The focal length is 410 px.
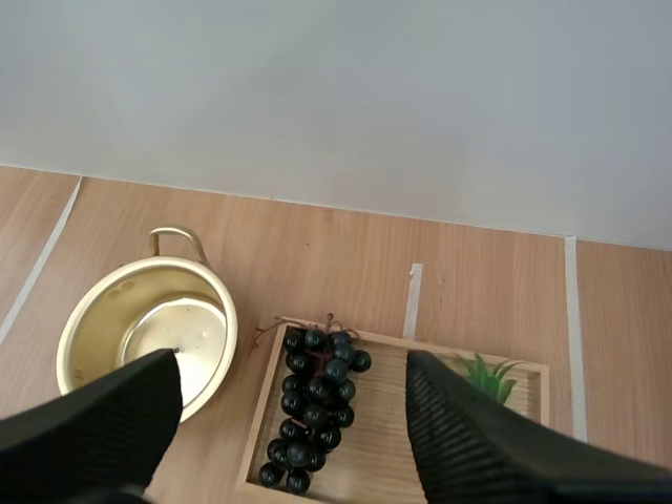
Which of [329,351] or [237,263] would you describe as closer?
[329,351]

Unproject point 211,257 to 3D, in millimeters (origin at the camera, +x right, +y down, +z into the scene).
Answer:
(-151, 2, 484)

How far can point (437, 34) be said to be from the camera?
10.42 inches

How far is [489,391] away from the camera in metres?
0.337

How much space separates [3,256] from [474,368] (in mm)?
569

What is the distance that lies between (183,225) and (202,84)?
0.676 ft

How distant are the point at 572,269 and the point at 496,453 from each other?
0.443m

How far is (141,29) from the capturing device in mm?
307

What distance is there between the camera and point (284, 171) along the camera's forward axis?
451 mm

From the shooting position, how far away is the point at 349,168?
0.423 meters

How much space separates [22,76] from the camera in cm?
38.3

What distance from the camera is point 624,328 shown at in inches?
16.13

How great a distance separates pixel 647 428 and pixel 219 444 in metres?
0.401

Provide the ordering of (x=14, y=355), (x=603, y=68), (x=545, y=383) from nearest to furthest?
(x=603, y=68), (x=545, y=383), (x=14, y=355)

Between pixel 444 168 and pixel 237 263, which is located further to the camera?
pixel 237 263

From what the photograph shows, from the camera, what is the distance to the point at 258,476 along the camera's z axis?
353mm

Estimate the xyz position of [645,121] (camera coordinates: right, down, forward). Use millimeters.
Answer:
(225, -99, 296)

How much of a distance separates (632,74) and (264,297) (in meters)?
0.376

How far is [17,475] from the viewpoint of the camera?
60 millimetres

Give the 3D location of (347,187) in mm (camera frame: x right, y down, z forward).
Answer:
(9, -77, 456)

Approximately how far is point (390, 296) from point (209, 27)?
0.985 feet

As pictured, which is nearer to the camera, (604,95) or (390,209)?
(604,95)

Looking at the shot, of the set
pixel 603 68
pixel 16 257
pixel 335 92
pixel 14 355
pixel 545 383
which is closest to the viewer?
pixel 603 68
